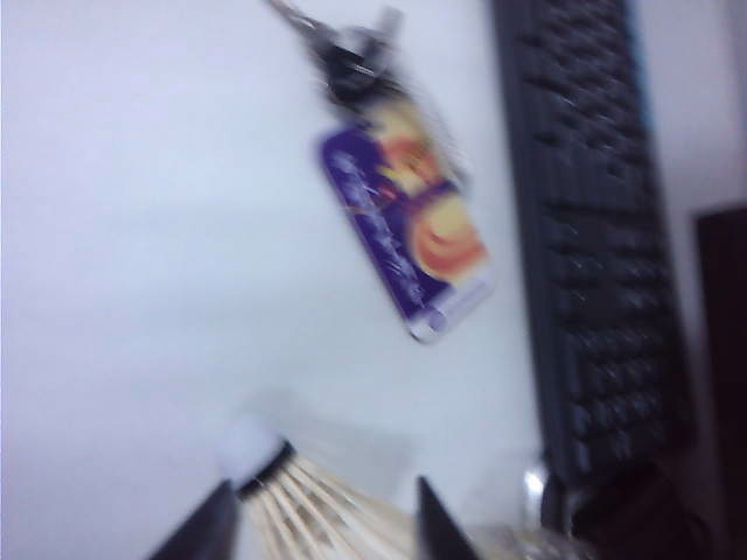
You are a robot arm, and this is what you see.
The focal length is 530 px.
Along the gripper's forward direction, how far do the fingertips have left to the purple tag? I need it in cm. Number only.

17.3

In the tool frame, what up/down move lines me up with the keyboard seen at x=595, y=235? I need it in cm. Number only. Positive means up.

-6.1

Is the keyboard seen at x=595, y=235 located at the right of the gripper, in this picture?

yes

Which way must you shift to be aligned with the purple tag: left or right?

right

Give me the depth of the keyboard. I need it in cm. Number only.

31.5

